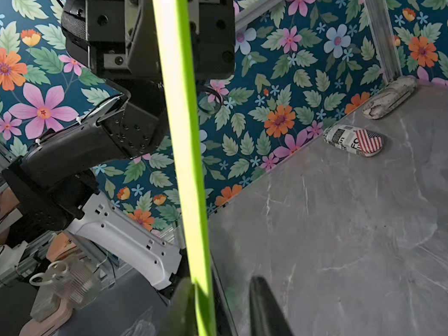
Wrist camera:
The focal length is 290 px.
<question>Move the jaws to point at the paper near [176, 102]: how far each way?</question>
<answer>0.010 meters left, 0.062 meters up</answer>
